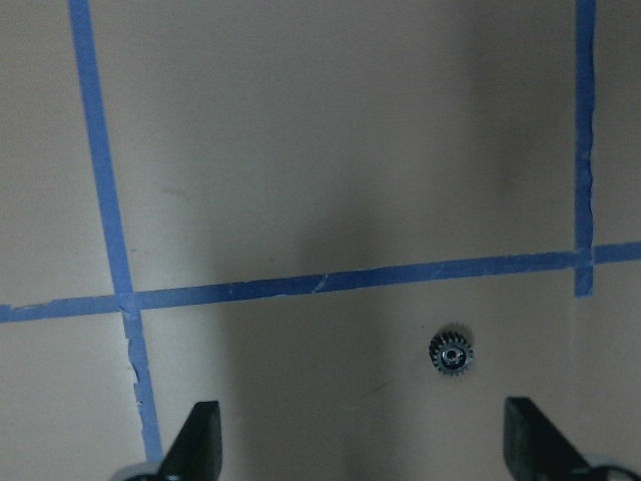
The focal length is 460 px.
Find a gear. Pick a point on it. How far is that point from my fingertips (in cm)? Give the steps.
Where the fingertips would meet: at (359, 409), depth ~ 16.0 cm
Gear: at (451, 351), depth ~ 25.2 cm
Ahead = object depth - fingertip depth = 25.2 - 16.0 = 9.2 cm
Right of the fingertips ~ 5.7 cm
Down from the fingertips ~ 0.2 cm
Distance = sqrt(ahead**2 + right**2 + down**2) = sqrt(9.2**2 + 5.7**2 + 0.2**2) = 10.8 cm
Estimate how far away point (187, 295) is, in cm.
24.9
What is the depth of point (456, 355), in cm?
25.2
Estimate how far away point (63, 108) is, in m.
0.23
